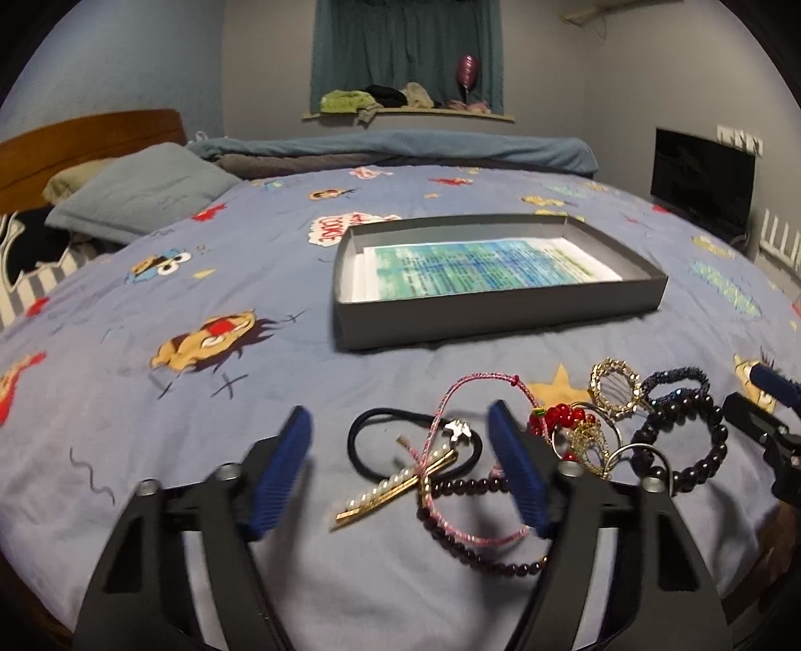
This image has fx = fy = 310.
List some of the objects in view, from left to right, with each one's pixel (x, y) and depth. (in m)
1. gray box: [373, 324]; 0.193 m
2. pearl hair clip: [399, 483]; 0.124 m
3. pink braided bracelet: [421, 458]; 0.131 m
4. black hair tie: [424, 420]; 0.148 m
5. gold bracelet: [609, 366]; 0.167 m

